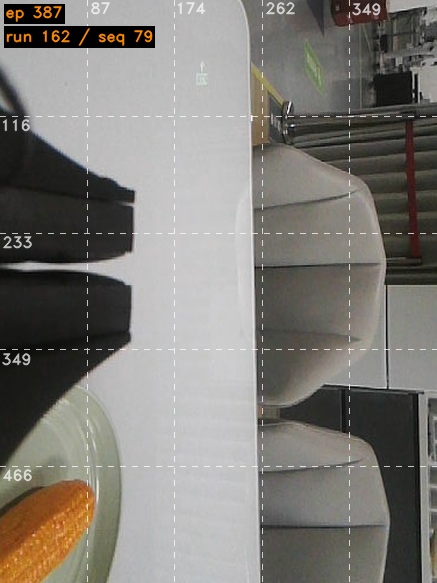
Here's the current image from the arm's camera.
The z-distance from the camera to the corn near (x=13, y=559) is 12.5 in.
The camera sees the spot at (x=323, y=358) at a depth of 43.6 in.
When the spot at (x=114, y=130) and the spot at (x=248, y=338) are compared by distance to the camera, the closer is the spot at (x=114, y=130).
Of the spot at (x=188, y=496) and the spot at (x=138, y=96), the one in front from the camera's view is the spot at (x=138, y=96).
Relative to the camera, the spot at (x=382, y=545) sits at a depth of 48.0 in.
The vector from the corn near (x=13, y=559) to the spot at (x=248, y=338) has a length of 22.8 in.
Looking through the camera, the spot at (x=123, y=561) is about 20.5 in away.
